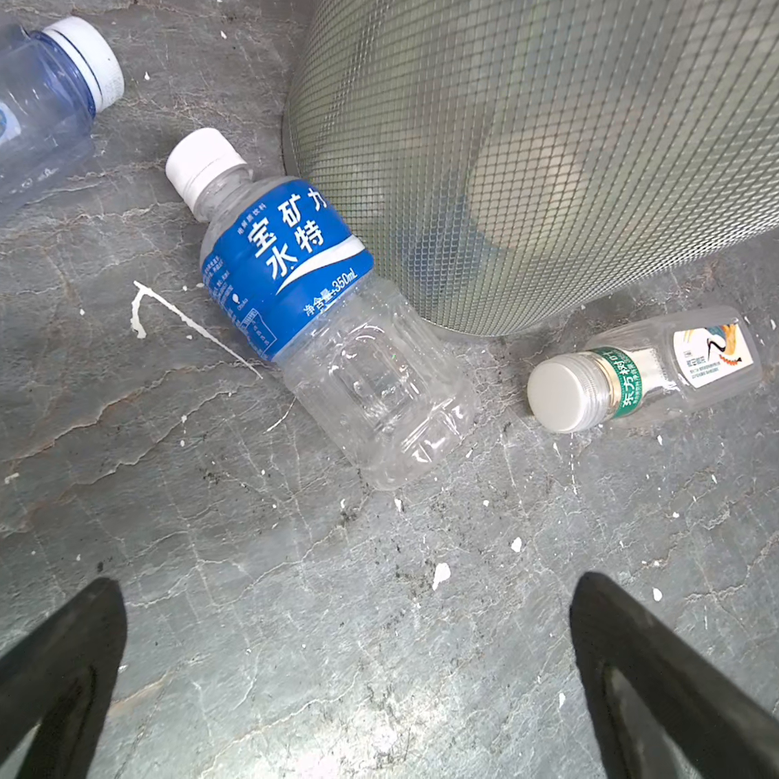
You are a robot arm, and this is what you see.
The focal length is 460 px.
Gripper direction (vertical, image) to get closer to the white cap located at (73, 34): up.
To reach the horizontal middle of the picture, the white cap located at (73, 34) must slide right.
